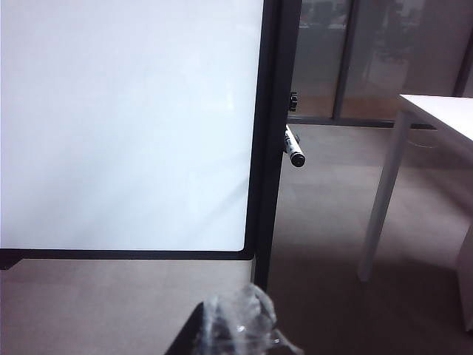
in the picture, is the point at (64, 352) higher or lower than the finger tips lower
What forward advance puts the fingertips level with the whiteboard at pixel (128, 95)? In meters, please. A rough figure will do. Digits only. 0.31
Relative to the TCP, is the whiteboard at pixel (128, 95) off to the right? no
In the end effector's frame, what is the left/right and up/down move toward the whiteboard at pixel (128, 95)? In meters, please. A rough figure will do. left by 0.12, down by 0.04
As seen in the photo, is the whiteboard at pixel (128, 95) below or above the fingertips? above
